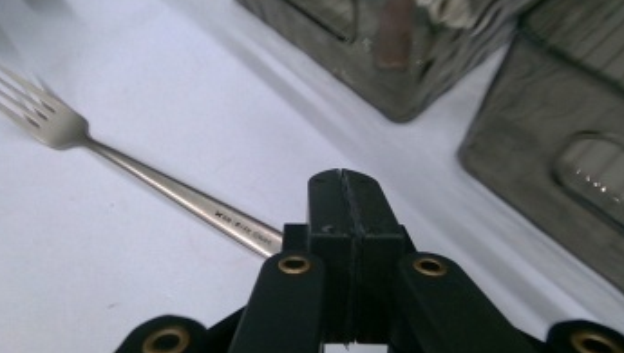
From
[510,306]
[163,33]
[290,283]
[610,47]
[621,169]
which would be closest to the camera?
[290,283]

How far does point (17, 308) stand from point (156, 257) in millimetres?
62

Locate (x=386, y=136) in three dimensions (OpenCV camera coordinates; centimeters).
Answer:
(3.6, -1.9, 19.3)

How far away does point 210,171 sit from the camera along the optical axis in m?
0.191

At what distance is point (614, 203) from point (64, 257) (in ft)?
0.790

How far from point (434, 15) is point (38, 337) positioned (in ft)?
0.656

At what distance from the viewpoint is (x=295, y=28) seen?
0.212 metres

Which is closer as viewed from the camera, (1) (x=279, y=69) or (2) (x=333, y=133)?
(2) (x=333, y=133)

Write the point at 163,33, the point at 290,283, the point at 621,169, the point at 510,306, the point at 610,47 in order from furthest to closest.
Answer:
the point at 163,33 → the point at 610,47 → the point at 621,169 → the point at 510,306 → the point at 290,283

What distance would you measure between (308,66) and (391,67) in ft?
0.199

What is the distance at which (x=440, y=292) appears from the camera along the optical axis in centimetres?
6.2

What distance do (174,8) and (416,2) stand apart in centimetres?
17.8

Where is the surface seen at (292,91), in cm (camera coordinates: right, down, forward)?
(-1.1, -4.6, 21.1)

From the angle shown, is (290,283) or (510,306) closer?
(290,283)

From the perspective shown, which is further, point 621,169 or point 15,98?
point 15,98

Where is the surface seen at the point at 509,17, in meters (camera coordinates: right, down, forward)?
(0.094, -0.077, 0.190)

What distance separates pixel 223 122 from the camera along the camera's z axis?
20.4 centimetres

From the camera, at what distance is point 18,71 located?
23.6 centimetres

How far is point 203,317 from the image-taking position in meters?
0.157

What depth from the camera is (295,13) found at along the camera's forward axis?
201 mm

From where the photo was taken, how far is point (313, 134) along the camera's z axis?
0.196m

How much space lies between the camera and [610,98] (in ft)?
0.356
